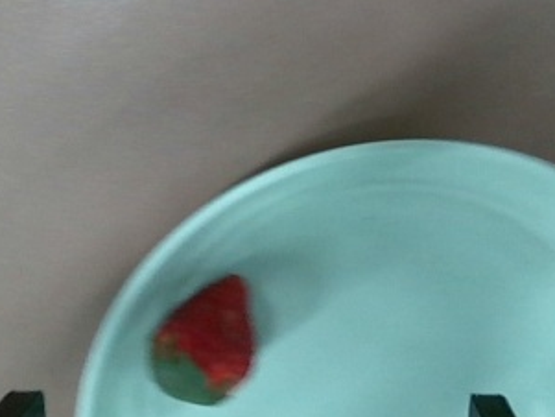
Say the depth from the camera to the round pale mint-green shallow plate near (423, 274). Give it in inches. 8.9 inches, roughly.
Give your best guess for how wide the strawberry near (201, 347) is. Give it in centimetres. Probably around 2.9 centimetres.
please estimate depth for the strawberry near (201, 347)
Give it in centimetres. The strawberry near (201, 347) sits about 20.2 centimetres away.
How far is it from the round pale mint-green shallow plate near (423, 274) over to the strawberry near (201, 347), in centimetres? My estimate is 7.3 centimetres.
